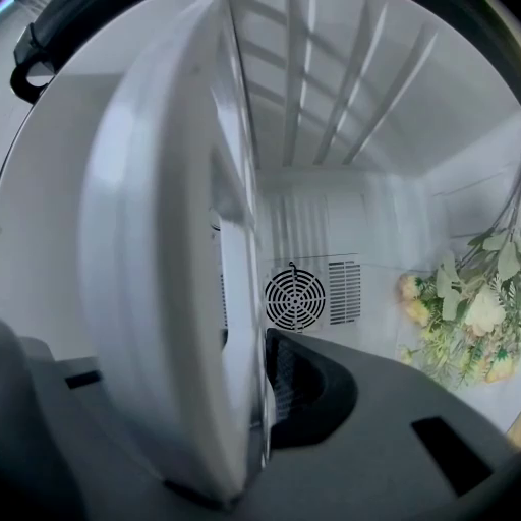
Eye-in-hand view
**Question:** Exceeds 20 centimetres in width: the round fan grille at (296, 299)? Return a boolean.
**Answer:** false

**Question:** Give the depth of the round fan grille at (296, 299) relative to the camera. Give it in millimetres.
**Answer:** about 194 millimetres

